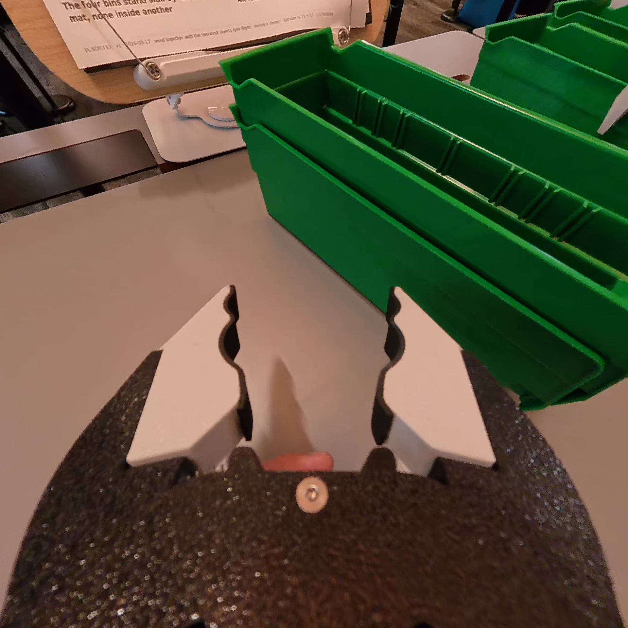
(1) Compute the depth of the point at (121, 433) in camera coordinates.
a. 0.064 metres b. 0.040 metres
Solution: a.
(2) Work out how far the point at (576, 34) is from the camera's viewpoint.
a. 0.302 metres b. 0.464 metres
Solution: a.
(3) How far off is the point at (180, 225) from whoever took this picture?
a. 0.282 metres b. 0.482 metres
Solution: a.
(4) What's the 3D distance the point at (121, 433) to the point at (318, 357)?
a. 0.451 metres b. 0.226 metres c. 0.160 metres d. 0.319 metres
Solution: c.
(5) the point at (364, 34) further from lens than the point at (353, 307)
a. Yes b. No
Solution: a.
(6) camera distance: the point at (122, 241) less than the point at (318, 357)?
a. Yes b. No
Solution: b.
